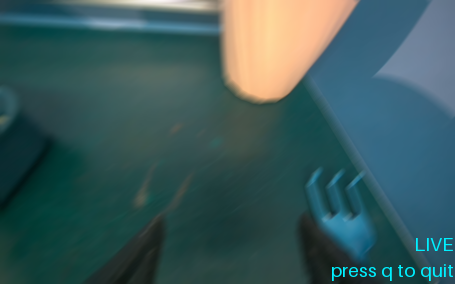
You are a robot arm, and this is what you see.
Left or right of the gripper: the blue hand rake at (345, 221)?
right

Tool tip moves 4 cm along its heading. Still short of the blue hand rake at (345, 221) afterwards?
yes

